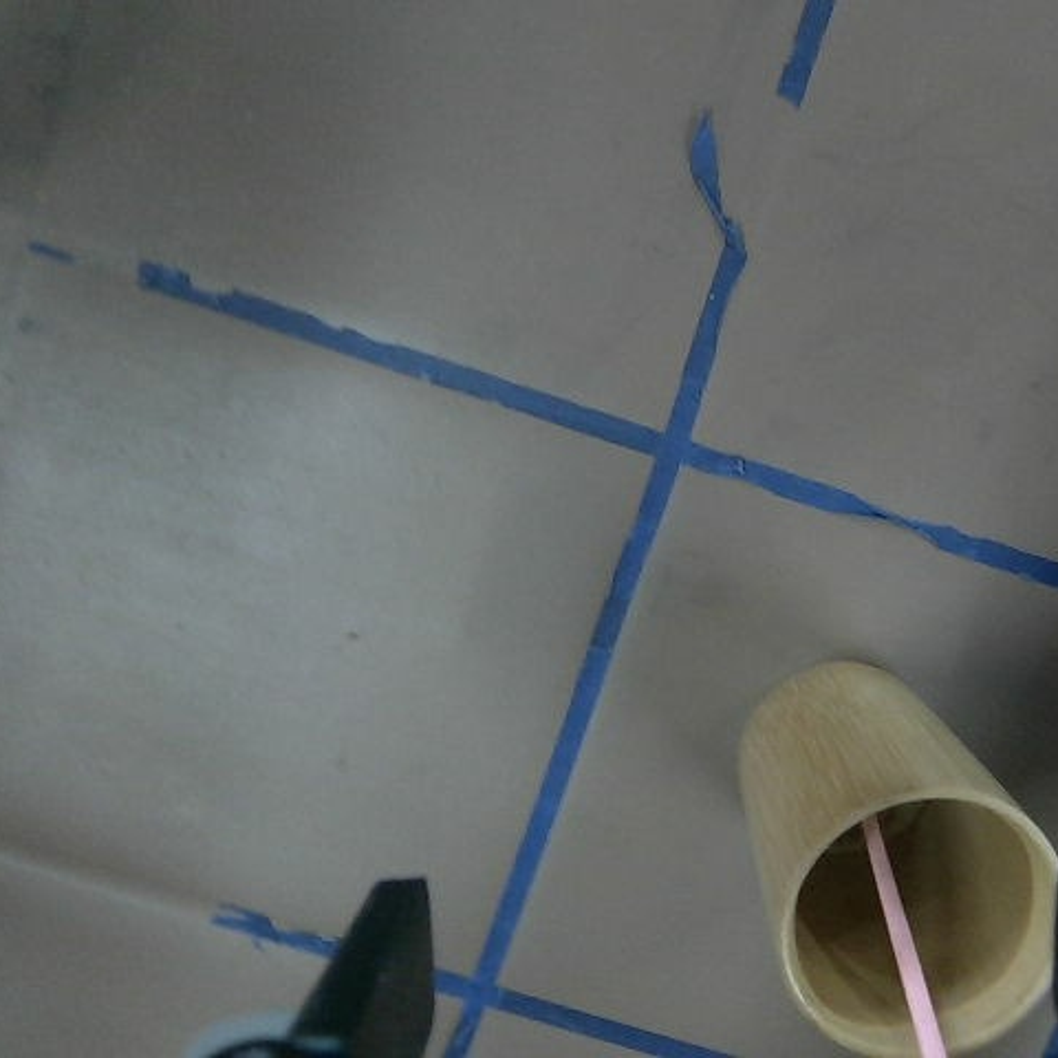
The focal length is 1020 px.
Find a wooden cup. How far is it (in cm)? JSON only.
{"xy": [840, 748], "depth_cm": 31.9}
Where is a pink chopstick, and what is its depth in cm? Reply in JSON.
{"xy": [913, 979], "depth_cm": 29.9}
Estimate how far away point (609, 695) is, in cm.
40.1
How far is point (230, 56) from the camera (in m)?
0.366
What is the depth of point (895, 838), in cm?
39.6
